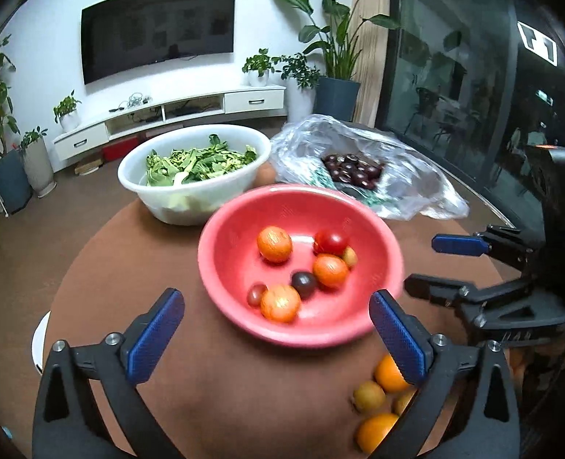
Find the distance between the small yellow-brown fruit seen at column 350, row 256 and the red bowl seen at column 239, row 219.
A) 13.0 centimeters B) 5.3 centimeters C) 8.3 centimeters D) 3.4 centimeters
A)
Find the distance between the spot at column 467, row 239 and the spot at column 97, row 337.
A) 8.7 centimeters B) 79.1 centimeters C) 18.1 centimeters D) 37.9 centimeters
D)
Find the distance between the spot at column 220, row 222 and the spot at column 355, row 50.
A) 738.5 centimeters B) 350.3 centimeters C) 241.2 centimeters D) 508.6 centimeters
C)
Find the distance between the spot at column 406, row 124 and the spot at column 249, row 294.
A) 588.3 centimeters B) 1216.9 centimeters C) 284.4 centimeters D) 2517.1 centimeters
C)
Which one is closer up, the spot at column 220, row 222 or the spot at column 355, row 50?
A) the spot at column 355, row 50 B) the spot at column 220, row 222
B)
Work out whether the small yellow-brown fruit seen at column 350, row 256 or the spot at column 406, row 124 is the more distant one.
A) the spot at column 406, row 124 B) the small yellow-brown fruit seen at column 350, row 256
A)
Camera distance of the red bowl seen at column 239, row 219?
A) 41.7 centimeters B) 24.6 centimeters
B)
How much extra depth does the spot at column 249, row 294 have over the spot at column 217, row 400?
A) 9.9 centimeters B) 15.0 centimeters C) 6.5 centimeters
C)
